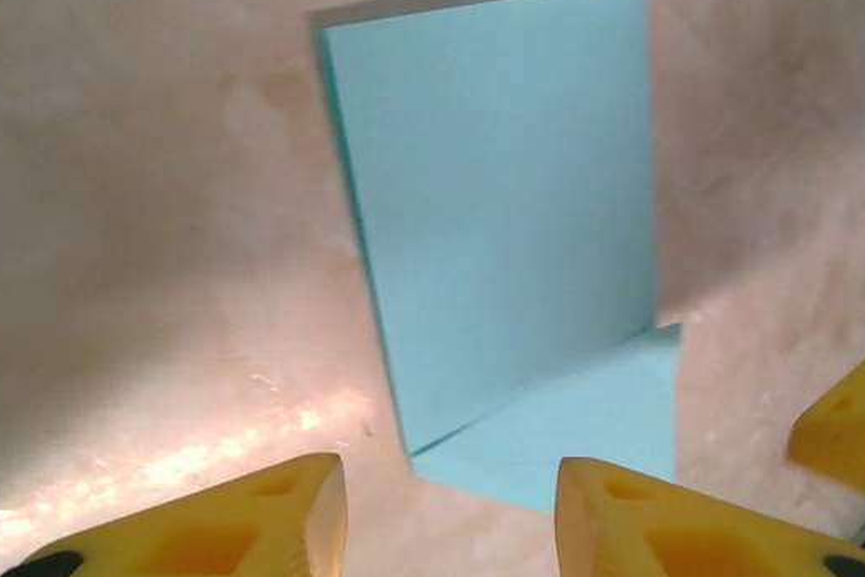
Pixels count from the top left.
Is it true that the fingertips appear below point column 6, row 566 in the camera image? No.
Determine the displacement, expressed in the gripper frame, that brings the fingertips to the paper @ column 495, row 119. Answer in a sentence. The TCP reaches the paper @ column 495, row 119 after a tool-frame translation of 1.0 cm to the right, 3.2 cm up and 8.1 cm forward.
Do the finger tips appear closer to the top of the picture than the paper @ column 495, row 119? No.
